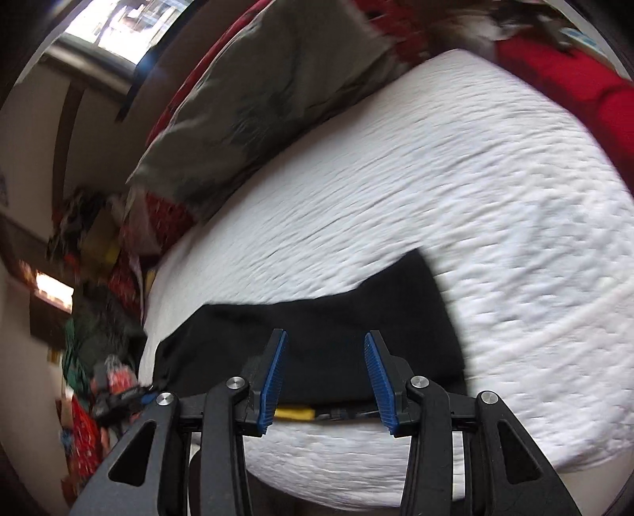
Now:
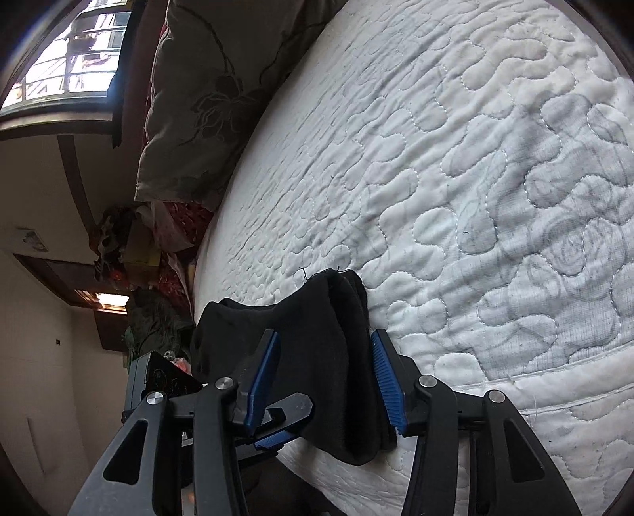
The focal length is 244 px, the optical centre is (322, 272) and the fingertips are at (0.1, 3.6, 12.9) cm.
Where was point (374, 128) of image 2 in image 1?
[448, 190]
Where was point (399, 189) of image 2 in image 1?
[468, 231]
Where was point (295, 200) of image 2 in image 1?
[356, 224]
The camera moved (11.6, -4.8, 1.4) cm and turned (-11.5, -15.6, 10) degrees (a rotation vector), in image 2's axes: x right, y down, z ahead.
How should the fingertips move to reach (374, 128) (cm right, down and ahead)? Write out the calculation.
In image 1: (448, 190)
Lens distortion: too large to triangulate
Depth by eye ≈ 12.8 cm
Right of the camera ≈ 3.1 cm
Down from the camera ≈ -8.8 cm
From the fingertips = (right, down, depth) - fingertips = (3.1, -8.8, 12.8) - (0.1, 3.6, 12.9) = (3.0, -12.4, -0.1) cm
Would the fingertips close on that exact spot? no
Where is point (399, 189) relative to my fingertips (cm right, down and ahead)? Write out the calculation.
In image 1: (468, 231)
Lens distortion: too large to triangulate
Depth by eye ≈ 11.3 cm
Right of the camera ≈ 3.8 cm
Down from the camera ≈ -4.2 cm
From the fingertips = (right, down, depth) - fingertips = (3.8, -4.2, 11.3) - (0.1, 3.6, 12.9) = (3.7, -7.8, -1.6) cm
Would the fingertips close on that exact spot? no
